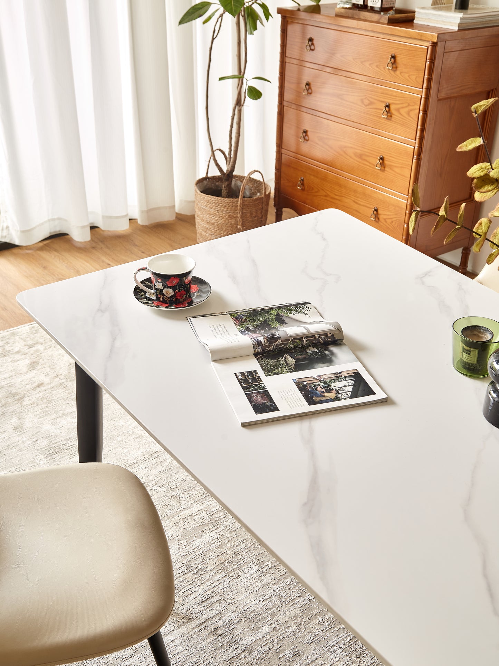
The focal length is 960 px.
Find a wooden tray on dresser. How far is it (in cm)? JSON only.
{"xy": [377, 15], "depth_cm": 312.7}
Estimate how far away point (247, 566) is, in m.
2.180
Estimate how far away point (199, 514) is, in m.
2.318
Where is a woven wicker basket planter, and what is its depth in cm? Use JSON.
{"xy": [230, 209], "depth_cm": 350.6}
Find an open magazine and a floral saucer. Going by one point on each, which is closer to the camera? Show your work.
Open magazine: pixel (282, 362), depth ≈ 176.4 cm
Floral saucer: pixel (195, 290), depth ≈ 194.1 cm
Depths: 176.4 < 194.1
Closer: open magazine
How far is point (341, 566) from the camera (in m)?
1.397
